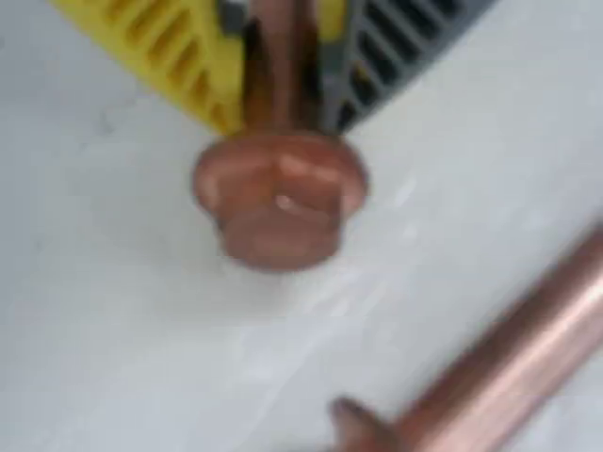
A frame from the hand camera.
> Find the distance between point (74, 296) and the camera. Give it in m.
0.154 meters
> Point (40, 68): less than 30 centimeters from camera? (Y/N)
Y
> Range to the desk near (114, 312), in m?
0.156 meters
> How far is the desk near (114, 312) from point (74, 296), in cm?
1.5 centimeters
